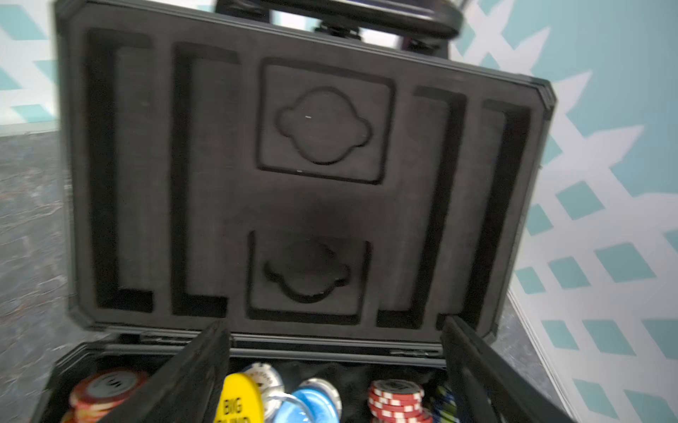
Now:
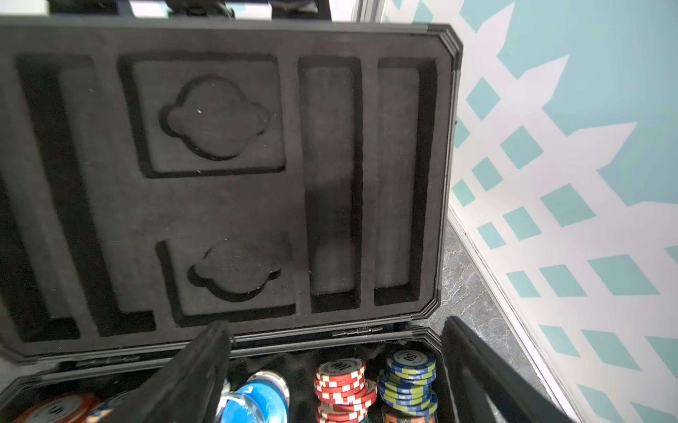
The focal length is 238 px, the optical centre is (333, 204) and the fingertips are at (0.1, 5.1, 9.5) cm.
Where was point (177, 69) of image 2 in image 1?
[303, 77]
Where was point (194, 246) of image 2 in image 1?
[278, 241]
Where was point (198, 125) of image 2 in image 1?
[304, 129]
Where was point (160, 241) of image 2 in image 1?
[252, 230]
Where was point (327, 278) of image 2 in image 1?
[387, 295]
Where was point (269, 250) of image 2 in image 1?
[344, 257]
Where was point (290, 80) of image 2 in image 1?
[404, 105]
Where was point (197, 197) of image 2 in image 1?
[297, 194]
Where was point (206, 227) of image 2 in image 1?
[295, 225]
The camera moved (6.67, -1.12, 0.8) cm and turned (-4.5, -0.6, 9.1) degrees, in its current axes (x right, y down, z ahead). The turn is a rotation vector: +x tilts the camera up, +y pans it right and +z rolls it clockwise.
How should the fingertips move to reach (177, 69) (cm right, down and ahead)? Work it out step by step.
Match in image 1: (303, 77)
Lens distortion: small
Without the rotation = (303, 77) rotated by (4.5, 0.6, -9.1) degrees = (282, 59)
Disparity in x = 282 − 177 = 105 px
Pixels from centre = 282 − 333 = -51 px
Depth = (focal length × move right − pixels from centre × move ahead) ÷ disparity = (238 × 6.67 − (-51) × 0.8) ÷ 105 = (1587.46 − (-40.8)) ÷ 105 = 1628.26 ÷ 105 = 15.5 cm
Right of the camera ≈ -10.2 cm
Down from the camera ≈ -8.2 cm
Offset = (right, down, depth) − fingertips = (-10.2, -8.2, 15.5) − (0.1, 5.1, 9.5) = (-10.3, -13.3, 6.0) cm
Would closing now pinch that exact spot? no
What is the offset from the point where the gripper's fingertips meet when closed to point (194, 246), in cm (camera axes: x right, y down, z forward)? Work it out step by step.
Match in image 1: (278, 241)
Lens distortion: small
Without the rotation = (278, 241) rotated by (4.5, 0.6, -9.1) degrees = (286, 230)
Disparity in x = 286 − 194 = 92 px
Pixels from centre = 286 − 333 = -47 px
Depth = (focal length × move right − pixels from centre × move ahead) ÷ disparity = (238 × 6.67 − (-47) × 0.8) ÷ 92 = (1587.46 − (-37.6)) ÷ 92 = 1625.06 ÷ 92 = 17.7 cm
Right of the camera ≈ -10.3 cm
Down from the camera ≈ 2.9 cm
Offset = (right, down, depth) − fingertips = (-10.3, 2.9, 17.7) − (0.1, 5.1, 9.5) = (-10.4, -2.2, 8.2) cm
Would closing now pinch that exact spot? no
